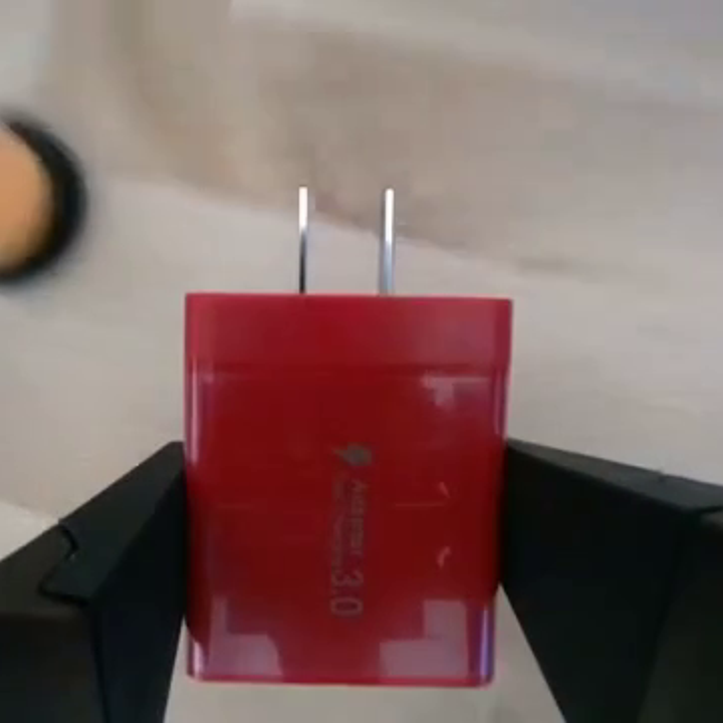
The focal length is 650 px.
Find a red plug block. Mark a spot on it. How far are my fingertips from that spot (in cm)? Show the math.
Where the fingertips would meet: pixel (344, 470), depth ≈ 10.9 cm
Red plug block: pixel (348, 384), depth ≈ 8.6 cm
Ahead = object depth - fingertip depth = 8.6 - 10.9 = -2.3 cm
Right of the fingertips ≈ -0.2 cm
Down from the fingertips ≈ -1.5 cm
Total distance = sqrt(ahead^2 + right^2 + down^2) = sqrt((-2.3)^2 + (-0.2)^2 + (-1.5)^2) = 2.8 cm
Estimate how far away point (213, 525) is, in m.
0.088
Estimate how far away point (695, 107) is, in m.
0.155
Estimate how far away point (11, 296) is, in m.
0.179
